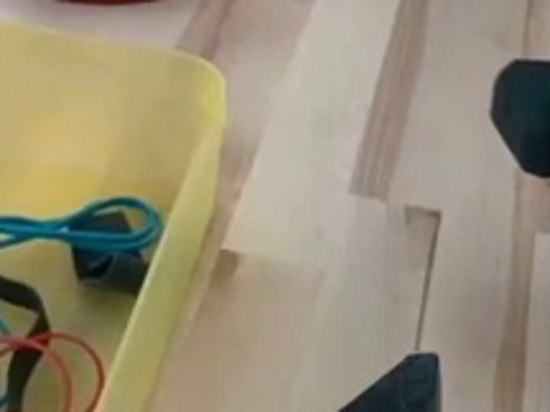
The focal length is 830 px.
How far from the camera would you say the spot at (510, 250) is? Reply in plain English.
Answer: Roughly 35.5 cm from the viewpoint.
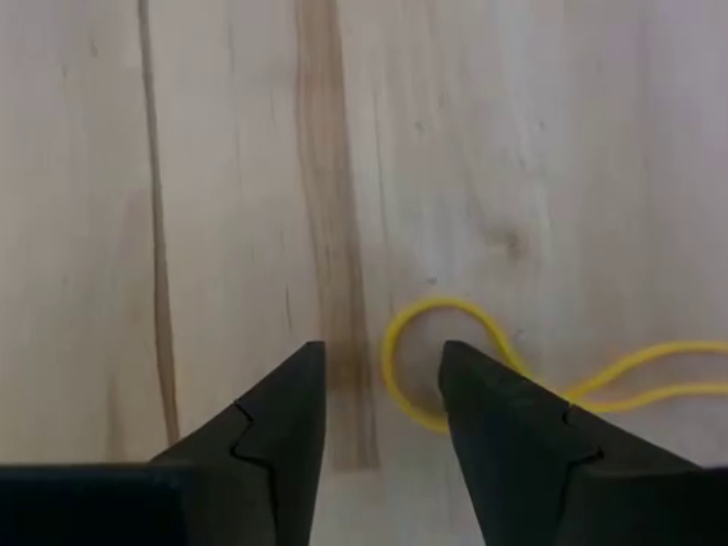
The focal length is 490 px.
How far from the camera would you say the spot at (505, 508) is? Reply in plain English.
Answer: Roughly 7.6 cm from the viewpoint.
